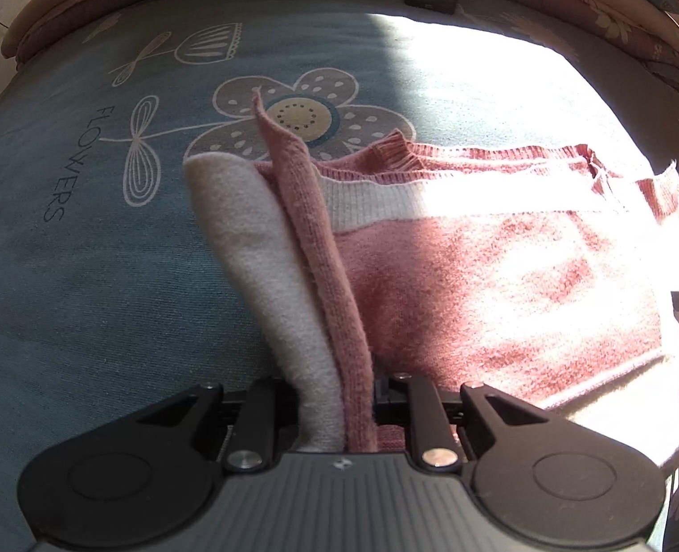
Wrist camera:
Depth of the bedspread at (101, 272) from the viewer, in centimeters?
about 18.3 centimeters
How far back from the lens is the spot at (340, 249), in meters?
about 0.175 meters
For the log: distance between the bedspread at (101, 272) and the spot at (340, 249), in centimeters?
about 16.3 centimeters
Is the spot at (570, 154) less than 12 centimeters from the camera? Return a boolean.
false
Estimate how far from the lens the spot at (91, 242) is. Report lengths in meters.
about 0.192 meters
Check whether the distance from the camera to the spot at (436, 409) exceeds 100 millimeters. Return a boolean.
false
